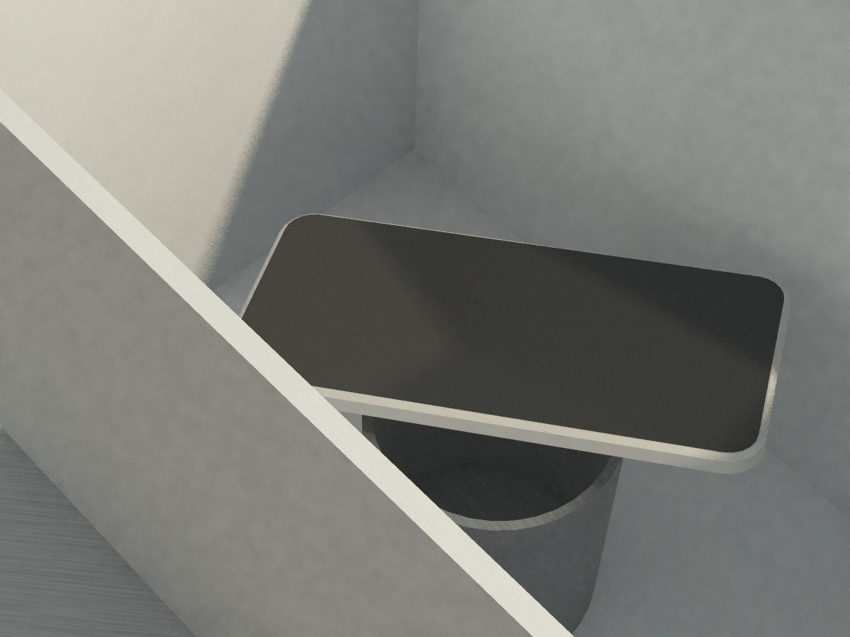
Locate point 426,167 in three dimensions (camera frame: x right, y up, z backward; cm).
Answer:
(0.0, 5.9, -73.4)

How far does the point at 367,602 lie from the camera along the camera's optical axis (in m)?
0.460

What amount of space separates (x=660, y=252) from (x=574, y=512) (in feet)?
0.449

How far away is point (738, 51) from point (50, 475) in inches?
10.94

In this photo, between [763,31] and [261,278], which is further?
[261,278]

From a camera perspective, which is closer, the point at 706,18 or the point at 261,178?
the point at 706,18

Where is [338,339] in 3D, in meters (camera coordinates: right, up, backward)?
(-0.026, -0.006, -0.556)

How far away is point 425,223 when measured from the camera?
0.719m

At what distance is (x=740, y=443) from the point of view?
51.9 cm

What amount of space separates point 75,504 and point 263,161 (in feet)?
0.449

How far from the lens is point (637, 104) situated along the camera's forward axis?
1.979 ft

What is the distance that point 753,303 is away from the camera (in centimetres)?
55.9

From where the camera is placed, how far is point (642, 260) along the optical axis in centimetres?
57.5

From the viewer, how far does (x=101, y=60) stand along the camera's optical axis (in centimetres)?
56.4

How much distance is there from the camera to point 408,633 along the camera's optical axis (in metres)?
0.449

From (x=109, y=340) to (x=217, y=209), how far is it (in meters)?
0.171

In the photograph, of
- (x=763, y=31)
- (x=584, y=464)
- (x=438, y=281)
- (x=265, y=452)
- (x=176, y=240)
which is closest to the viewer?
(x=265, y=452)

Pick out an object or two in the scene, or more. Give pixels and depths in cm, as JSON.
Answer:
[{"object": "phone", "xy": [526, 340], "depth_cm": 55.2}]
